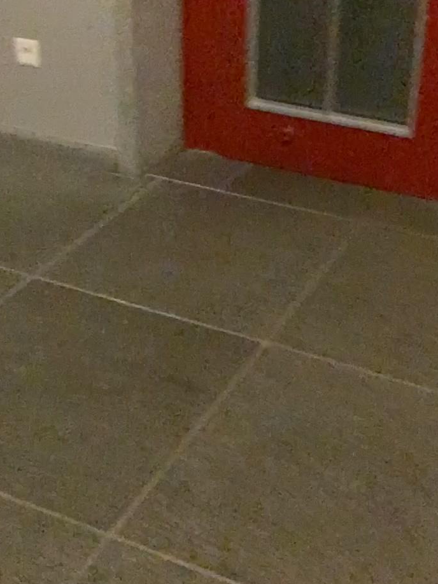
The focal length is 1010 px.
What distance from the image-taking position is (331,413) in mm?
2188

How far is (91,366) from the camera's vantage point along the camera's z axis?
233cm

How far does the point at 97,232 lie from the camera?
2870mm

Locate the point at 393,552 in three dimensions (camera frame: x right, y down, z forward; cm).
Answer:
(31, 47, 185)

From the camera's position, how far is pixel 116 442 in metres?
2.10

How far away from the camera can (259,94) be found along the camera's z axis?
3.18 metres

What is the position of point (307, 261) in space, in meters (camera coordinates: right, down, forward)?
(0.24, -0.08, 2.74)

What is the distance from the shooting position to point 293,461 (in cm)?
206

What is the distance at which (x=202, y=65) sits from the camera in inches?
126

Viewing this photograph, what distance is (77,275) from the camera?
8.74 ft

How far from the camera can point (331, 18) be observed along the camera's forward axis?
2948mm
